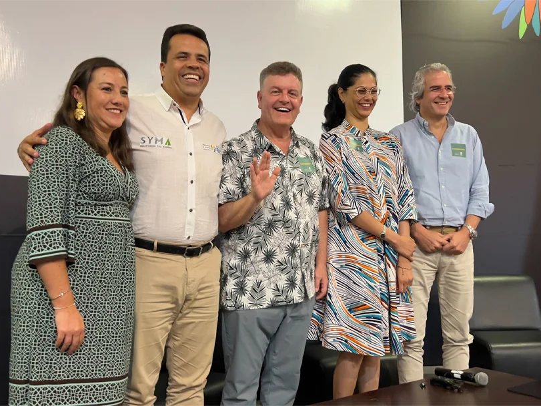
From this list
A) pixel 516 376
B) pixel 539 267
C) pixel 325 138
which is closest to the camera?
pixel 516 376

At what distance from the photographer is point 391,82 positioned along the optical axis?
389 centimetres

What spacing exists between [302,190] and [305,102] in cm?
140

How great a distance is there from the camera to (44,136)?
1.96 m

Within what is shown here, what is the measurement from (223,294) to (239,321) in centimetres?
13

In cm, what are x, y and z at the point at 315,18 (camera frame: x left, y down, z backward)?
(-31, -127, -367)

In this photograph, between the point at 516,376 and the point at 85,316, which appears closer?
the point at 85,316

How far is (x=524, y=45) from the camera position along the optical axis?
4.20 meters

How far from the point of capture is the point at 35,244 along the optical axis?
5.80 feet

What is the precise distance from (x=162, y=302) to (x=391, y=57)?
2.64 meters

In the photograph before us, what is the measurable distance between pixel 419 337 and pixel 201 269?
4.16 ft

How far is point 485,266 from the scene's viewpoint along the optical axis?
4.13 metres

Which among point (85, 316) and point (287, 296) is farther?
point (287, 296)

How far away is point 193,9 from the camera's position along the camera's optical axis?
3.40 metres

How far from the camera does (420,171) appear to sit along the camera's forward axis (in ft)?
9.56

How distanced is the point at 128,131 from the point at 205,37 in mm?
559

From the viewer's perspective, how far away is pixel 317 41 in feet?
12.0

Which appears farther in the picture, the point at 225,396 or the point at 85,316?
the point at 225,396

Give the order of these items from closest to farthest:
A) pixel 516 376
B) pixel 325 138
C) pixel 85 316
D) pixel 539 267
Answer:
pixel 85 316 < pixel 516 376 < pixel 325 138 < pixel 539 267

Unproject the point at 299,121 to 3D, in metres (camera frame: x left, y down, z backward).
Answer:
(-0.20, -0.55, -3.60)

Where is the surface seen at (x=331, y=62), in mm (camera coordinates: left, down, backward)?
(-419, -968, -3679)

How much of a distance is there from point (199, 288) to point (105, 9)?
76.2 inches

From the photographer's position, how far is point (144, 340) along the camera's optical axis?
83.1 inches
